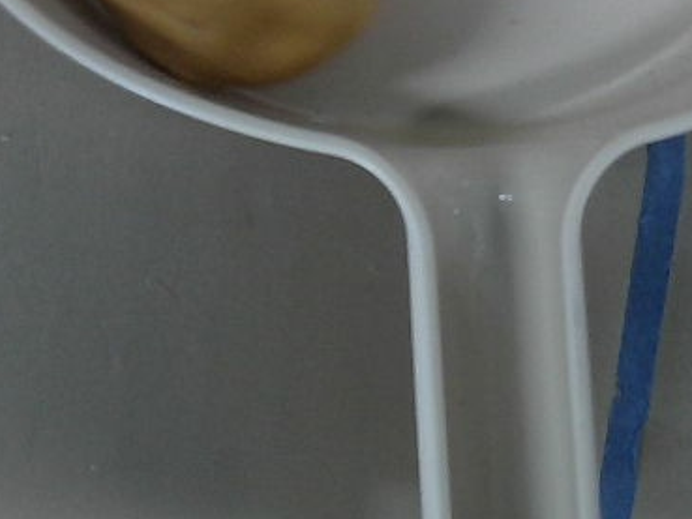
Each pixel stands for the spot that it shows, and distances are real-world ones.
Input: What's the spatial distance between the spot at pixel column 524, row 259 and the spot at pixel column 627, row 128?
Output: About 3.3 centimetres, straight-line.
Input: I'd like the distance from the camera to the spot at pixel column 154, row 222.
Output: Roughly 22.7 centimetres from the viewpoint.
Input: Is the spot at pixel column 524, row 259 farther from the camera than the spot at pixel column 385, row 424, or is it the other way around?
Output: My answer is the spot at pixel column 385, row 424.
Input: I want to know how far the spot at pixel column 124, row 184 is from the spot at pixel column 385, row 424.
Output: Best guess: 9.0 centimetres.
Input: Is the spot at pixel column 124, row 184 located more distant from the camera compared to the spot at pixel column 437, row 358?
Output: yes
